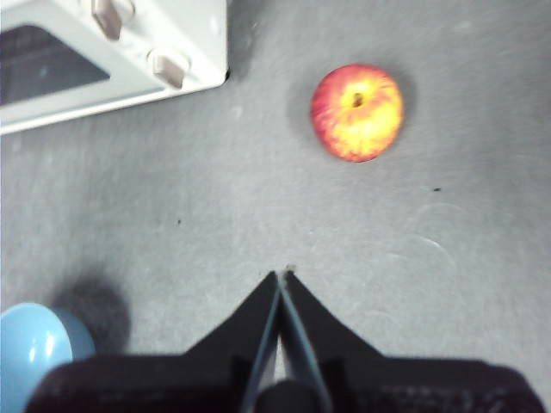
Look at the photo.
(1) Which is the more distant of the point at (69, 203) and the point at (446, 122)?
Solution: the point at (69, 203)
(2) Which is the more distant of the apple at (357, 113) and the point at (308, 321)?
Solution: the apple at (357, 113)
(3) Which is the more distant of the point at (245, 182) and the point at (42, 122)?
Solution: the point at (42, 122)
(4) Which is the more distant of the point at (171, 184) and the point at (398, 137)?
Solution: the point at (171, 184)
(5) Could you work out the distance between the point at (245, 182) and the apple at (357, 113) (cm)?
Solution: 13.8 cm
